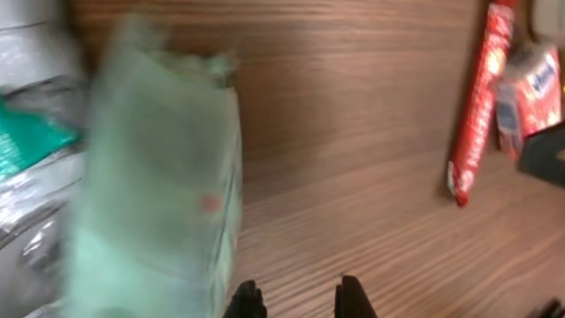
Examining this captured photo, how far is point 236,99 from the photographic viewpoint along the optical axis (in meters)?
0.182

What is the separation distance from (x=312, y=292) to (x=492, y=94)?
0.179m

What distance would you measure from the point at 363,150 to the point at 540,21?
189 millimetres

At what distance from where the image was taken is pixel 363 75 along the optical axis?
0.228 meters

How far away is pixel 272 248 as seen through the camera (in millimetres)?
221

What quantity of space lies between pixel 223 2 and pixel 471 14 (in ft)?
0.592

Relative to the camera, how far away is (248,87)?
188 mm

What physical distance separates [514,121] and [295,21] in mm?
205

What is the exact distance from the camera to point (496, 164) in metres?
0.349

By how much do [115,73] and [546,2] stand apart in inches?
11.90

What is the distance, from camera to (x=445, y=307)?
0.358m

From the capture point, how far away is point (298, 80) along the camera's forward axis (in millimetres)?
203

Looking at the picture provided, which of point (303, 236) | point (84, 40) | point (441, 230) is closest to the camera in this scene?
point (84, 40)

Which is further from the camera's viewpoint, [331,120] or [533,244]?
[533,244]

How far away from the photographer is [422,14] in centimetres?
24.5

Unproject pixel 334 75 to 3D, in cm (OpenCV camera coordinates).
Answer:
(2.5, -4.1, 21.6)

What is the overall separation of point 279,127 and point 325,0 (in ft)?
0.202

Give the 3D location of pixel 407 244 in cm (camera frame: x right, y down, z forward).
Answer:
(8.4, 5.7, 29.7)

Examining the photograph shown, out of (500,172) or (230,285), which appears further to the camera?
(500,172)

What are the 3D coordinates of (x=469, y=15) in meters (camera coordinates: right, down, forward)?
(0.119, -0.091, 0.273)

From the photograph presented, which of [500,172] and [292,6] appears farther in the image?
[500,172]

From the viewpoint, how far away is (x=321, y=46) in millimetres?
206

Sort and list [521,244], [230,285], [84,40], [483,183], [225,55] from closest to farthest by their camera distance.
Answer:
1. [84,40]
2. [225,55]
3. [230,285]
4. [483,183]
5. [521,244]
